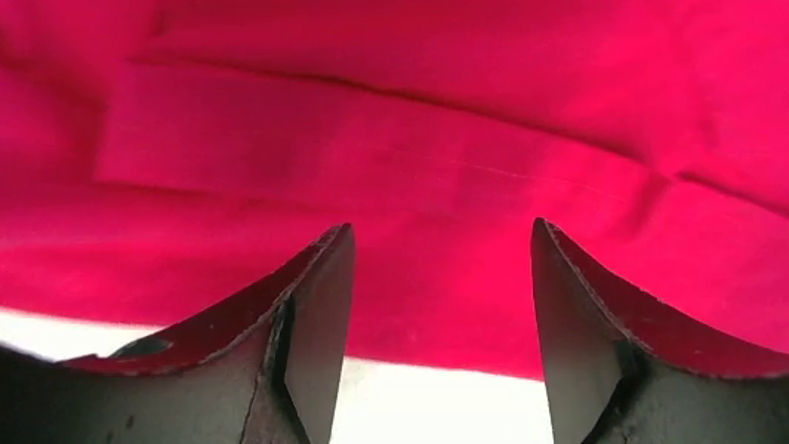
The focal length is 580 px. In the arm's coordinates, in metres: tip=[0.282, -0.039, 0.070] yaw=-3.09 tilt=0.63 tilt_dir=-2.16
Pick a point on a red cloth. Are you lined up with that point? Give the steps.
Red cloth: at (258, 27)
Where the gripper would land if lowered straight down: (374, 164)
Gap right in the image ≈ -0.032 m
Gap up in the image ≈ 0.048 m
Image right, in the arm's axes = (cos(yaw), sin(yaw)) = (cos(-3.09), sin(-3.09)) = (-0.999, -0.052)
Image up, in the arm's axes = (-sin(yaw), cos(yaw)) = (0.052, -0.999)
Move = gap right · image right + gap up · image up = -0.032 · (-0.999, -0.052) + 0.048 · (0.052, -0.999) = (0.034, -0.046) m
Goal = tip + move = (0.282, -0.039) + (0.034, -0.046) = (0.316, -0.085) m
Length of the move = √(0.034² + (-0.046)²) = 0.057 m
Lined up (within 0.02 m)? 0.057 ≥ 0.02, so no
